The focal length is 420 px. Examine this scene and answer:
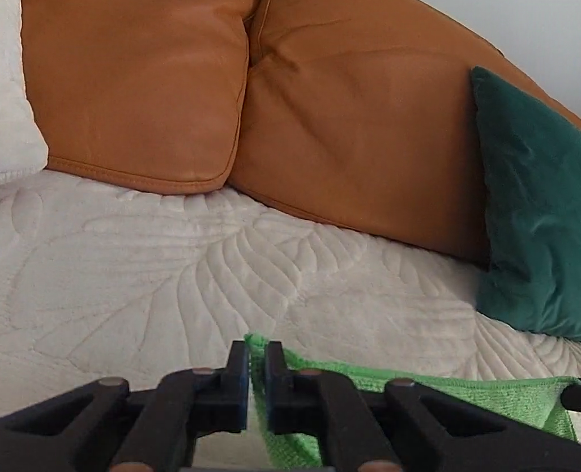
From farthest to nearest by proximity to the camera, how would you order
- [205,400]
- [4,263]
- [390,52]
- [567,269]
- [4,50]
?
1. [390,52]
2. [567,269]
3. [4,50]
4. [4,263]
5. [205,400]

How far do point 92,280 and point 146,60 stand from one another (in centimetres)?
27.9

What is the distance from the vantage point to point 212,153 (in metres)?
0.46

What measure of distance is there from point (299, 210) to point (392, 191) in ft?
0.42

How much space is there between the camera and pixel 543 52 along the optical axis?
0.86 m

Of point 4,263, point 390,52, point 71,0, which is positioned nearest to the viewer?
point 4,263

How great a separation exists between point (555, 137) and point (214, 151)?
46.9 centimetres

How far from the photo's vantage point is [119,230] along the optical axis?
1.093ft

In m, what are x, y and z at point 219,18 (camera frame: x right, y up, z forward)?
(-0.086, 0.281, 0.491)

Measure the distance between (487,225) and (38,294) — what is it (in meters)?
0.48

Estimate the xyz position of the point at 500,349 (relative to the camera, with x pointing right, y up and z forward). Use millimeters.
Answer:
(211, -110, 374)

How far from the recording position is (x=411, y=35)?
0.55m

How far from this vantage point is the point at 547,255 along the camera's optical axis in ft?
1.46

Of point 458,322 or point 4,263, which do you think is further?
point 458,322

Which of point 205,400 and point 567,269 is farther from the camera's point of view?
point 567,269

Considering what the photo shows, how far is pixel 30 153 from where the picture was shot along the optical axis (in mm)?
291

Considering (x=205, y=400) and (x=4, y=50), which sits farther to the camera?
(x=4, y=50)

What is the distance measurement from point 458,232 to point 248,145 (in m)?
0.31

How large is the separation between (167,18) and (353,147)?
0.28 metres

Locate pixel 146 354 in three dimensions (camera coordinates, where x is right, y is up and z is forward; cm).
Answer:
(-8.3, -6.9, 22.8)

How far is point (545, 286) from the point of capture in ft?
1.43

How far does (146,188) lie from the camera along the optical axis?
16.34 inches

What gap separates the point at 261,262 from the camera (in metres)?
0.38
